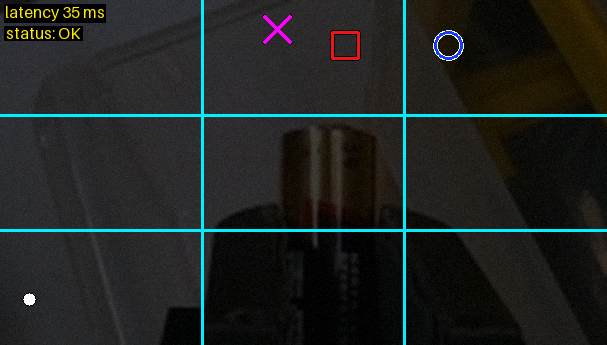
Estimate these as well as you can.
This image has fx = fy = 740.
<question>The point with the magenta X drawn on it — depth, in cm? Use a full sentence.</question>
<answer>The image puts the point with the magenta X drawn on it at a depth of 16.5 centimeters.</answer>
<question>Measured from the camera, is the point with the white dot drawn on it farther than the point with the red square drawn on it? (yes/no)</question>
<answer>yes</answer>
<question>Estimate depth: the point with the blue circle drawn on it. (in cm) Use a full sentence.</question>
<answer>The range from the camera to the point with the blue circle drawn on it is 19.9 centimeters.</answer>
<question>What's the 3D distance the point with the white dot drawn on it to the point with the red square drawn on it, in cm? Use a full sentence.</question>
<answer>The estimated distance from the point with the red square drawn on it to the point with the white dot drawn on it is 21.6 centimeters.</answer>
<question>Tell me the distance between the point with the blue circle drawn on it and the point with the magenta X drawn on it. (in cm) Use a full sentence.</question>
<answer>The point with the blue circle drawn on it and the point with the magenta X drawn on it are 5.5 centimeters apart.</answer>
